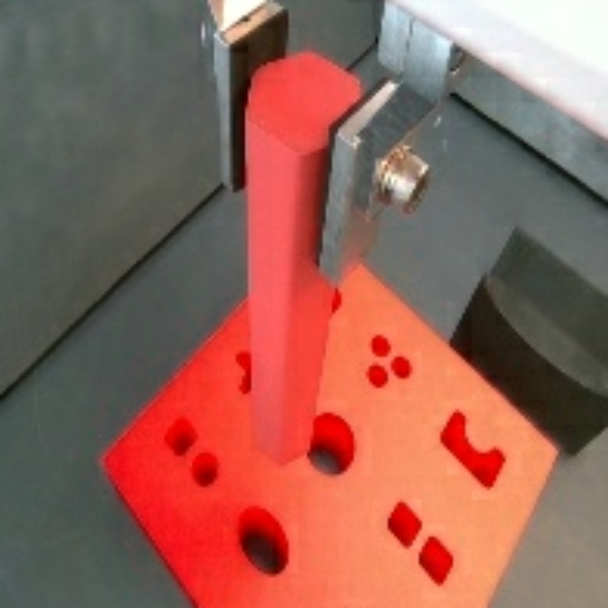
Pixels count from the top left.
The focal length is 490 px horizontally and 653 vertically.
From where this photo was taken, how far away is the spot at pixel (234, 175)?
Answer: 6.0 inches
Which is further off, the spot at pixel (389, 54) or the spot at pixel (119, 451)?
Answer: The spot at pixel (119, 451)
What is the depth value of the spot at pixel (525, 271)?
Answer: 18.3 inches
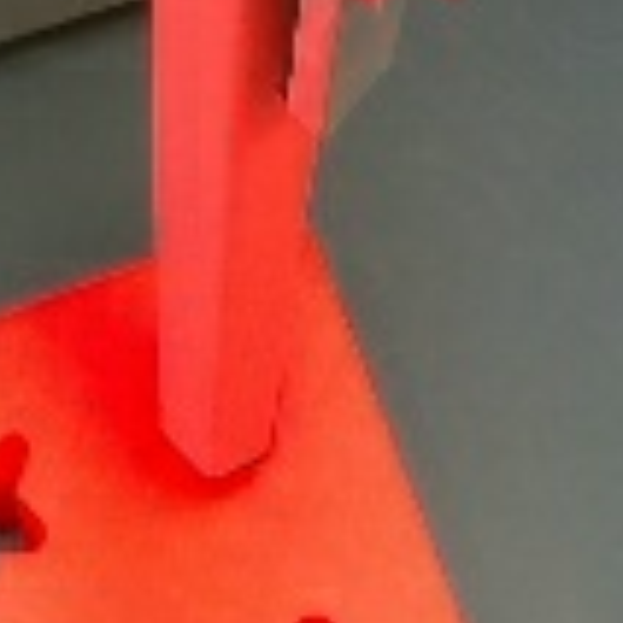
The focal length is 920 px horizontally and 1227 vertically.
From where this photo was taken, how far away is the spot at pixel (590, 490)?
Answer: 12.9 inches
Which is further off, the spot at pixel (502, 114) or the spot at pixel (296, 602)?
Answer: The spot at pixel (502, 114)
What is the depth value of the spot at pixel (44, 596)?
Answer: 9.3 inches
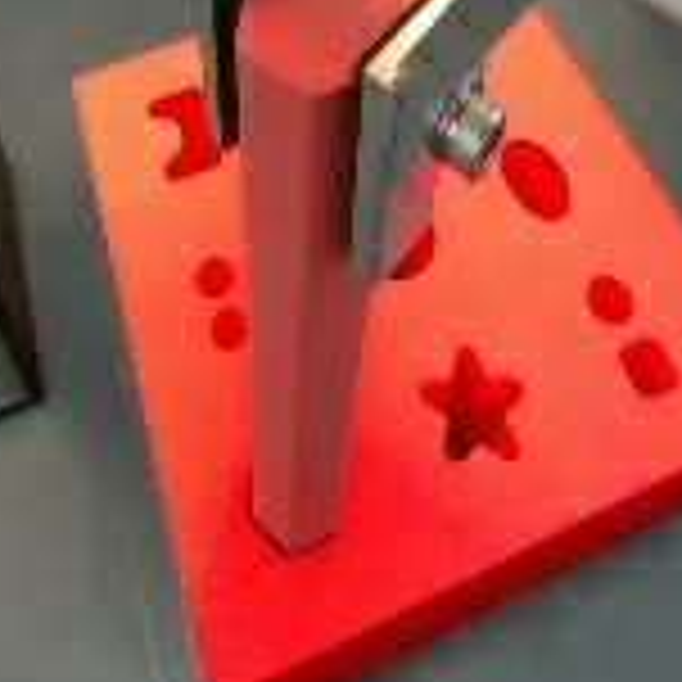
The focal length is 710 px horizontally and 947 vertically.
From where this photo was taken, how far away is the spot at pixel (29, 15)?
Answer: 16.2 inches
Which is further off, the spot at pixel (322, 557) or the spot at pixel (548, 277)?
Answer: The spot at pixel (548, 277)
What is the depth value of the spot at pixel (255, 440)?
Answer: 7.8 inches
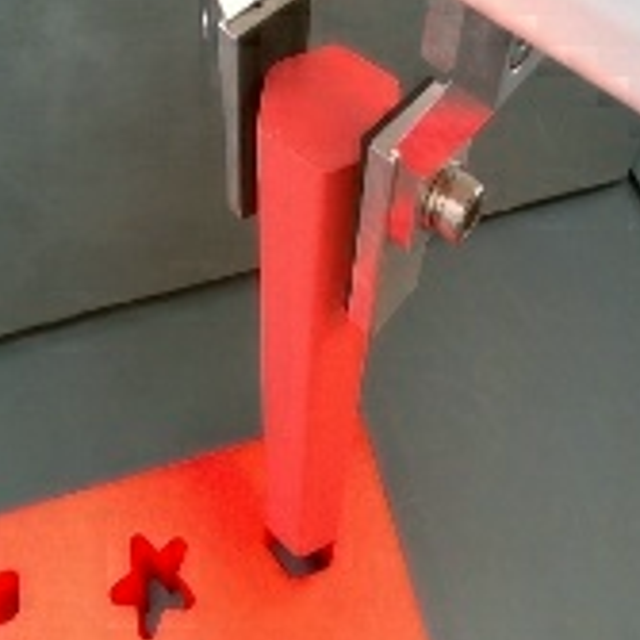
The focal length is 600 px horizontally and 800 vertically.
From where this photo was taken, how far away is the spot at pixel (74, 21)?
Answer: 13.7 inches
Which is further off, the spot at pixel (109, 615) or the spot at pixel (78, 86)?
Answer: The spot at pixel (78, 86)
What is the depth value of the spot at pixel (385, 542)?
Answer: 11.1 inches
